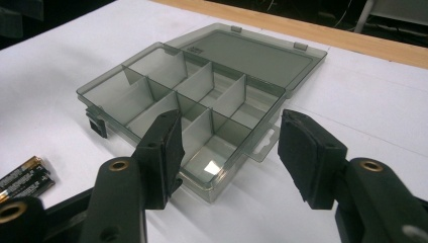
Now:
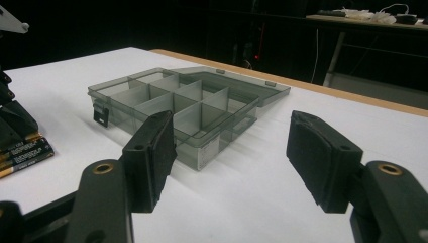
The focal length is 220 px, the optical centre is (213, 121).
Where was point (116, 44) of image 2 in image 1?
out of view
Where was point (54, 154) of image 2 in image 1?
[54, 183]
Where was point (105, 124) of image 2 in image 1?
[104, 135]
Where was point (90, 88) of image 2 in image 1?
[78, 92]
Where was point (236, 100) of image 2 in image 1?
[256, 88]
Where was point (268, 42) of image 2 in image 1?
out of view
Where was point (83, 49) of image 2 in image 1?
out of view
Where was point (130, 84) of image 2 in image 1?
[127, 73]
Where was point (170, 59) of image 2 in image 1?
[174, 12]
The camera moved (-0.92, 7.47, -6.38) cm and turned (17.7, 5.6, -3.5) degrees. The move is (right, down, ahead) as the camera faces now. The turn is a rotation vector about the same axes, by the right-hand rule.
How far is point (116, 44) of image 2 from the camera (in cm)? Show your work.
In image 1: out of view, so can't triangulate
Depth ≈ 132.8 cm
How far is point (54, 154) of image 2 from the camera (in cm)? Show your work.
In image 1: (54, 183)
Lens distortion: small
With the camera's turn undone = (54, 183) rotated by (-17.7, -5.6, 3.5) degrees = (-17, 263)
Disparity in y = 263 − 154 = 109 px
Pixels from centre = 263 − 121 = 142 px
Depth = (focal length × move down − pixels from centre × move ahead) ÷ disparity = (220 × 7.47 − 142 × (-6.38)) ÷ 109 = (1643.4 − (-905.96)) ÷ 109 = 2549.36 ÷ 109 = 23.4 cm
